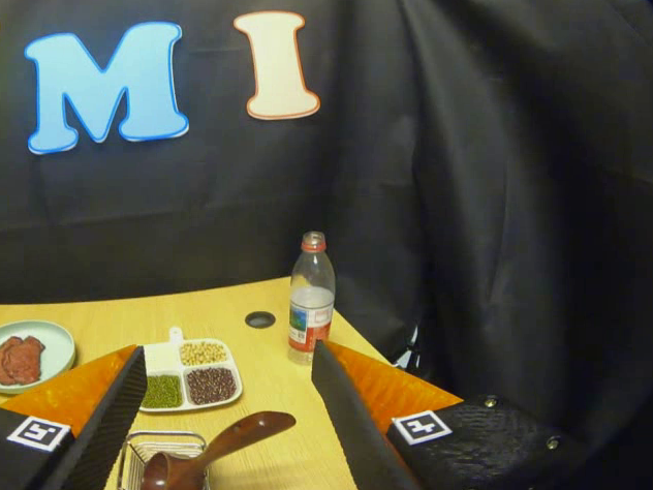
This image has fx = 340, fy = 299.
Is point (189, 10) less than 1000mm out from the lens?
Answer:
Yes
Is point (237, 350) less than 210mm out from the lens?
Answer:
No
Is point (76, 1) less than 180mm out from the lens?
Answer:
No
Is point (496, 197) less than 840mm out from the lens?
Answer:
Yes
